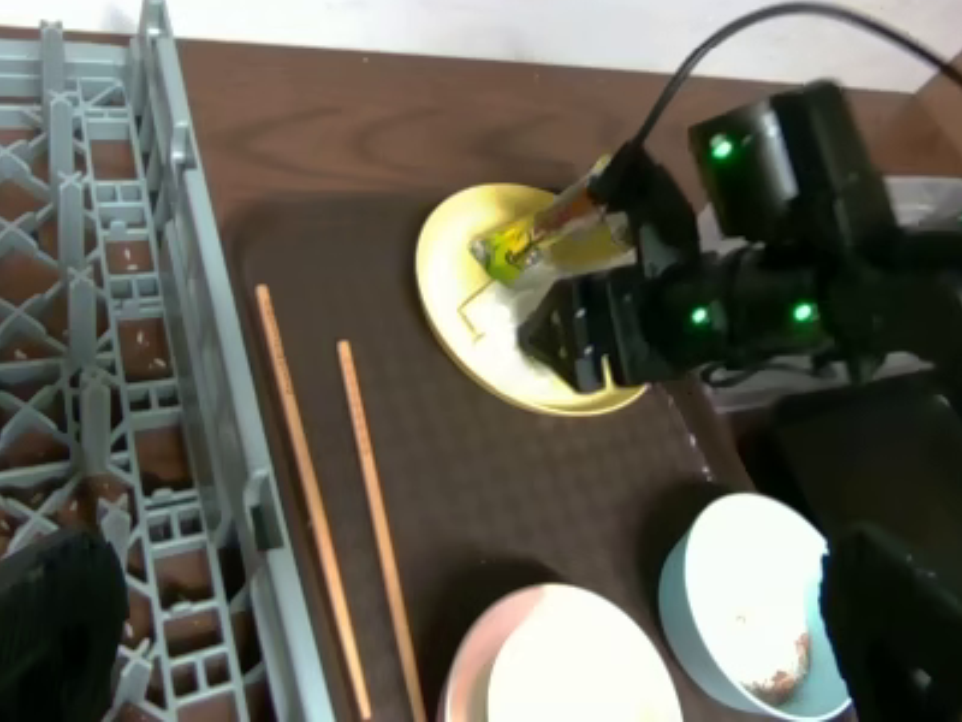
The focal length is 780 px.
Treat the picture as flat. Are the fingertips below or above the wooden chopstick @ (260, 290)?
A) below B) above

A) below

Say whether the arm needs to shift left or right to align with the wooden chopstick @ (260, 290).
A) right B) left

B) left

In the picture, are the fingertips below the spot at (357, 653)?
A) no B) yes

A) no

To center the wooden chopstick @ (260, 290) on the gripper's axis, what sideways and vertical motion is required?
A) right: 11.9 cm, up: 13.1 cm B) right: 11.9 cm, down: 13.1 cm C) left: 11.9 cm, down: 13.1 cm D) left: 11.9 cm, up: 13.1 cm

C) left: 11.9 cm, down: 13.1 cm

